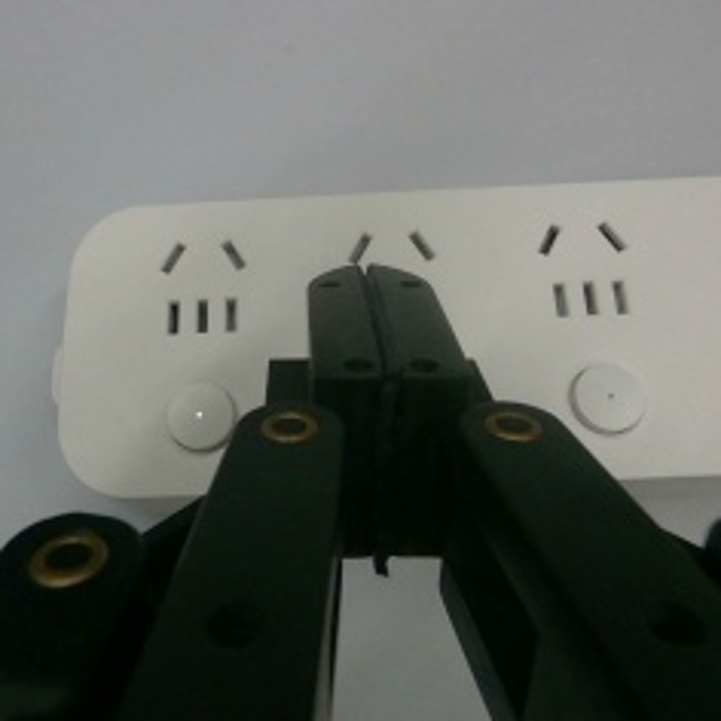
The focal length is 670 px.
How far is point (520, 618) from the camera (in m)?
0.063
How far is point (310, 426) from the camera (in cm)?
7.5
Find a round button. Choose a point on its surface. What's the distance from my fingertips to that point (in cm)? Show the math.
Where the fingertips would meet: pixel (347, 325), depth: about 10.8 cm
Round button: pixel (606, 395), depth: about 13.6 cm
Forward = object depth - fingertip depth = 13.6 - 10.8 = 2.8 cm
Right of the fingertips: about 5.4 cm
Down from the fingertips: about 1.3 cm
Straight-line distance = sqrt(forward^2 + right^2 + down^2) = sqrt(2.8^2 + 5.4^2 + 1.3^2) = 6.2 cm
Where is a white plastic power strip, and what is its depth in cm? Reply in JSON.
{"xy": [719, 316], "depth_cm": 14.0}
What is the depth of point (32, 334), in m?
0.178
